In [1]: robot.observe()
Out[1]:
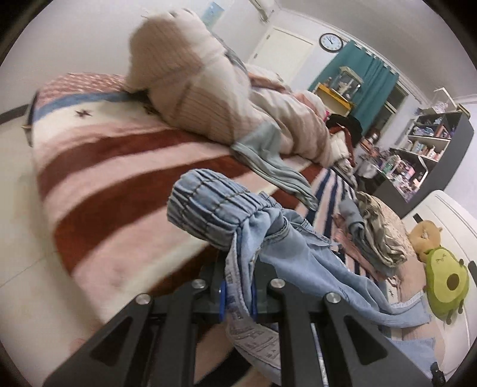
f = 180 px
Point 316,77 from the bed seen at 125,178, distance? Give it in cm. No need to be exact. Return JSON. {"answer_cm": 325}
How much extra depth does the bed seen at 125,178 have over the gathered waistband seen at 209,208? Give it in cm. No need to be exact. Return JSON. {"answer_cm": 14}
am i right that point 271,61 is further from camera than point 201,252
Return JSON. {"answer": true}
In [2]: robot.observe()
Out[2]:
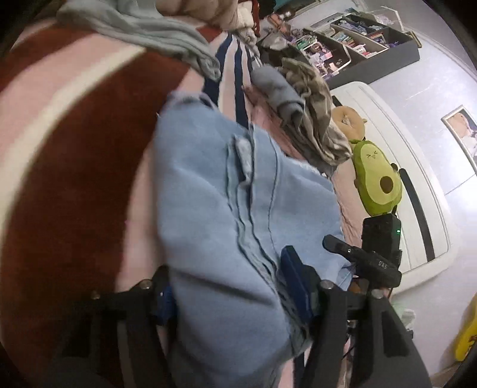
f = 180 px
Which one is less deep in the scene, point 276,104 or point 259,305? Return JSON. {"answer": "point 259,305"}
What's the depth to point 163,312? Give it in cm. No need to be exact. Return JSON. {"answer_cm": 6}
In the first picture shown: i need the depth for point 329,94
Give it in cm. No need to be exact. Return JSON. {"answer_cm": 218}
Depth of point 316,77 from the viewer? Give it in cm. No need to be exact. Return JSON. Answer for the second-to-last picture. {"answer_cm": 233}
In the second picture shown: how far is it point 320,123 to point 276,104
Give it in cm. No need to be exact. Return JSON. {"answer_cm": 11}
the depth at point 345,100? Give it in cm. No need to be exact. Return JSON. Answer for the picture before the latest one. {"answer_cm": 207}
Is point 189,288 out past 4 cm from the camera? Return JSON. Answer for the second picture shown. {"answer": true}
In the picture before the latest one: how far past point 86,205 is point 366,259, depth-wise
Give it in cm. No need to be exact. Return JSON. {"answer_cm": 26}
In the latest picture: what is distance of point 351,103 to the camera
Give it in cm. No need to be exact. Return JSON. {"answer_cm": 104}
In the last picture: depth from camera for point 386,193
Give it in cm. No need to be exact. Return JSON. {"answer_cm": 64}
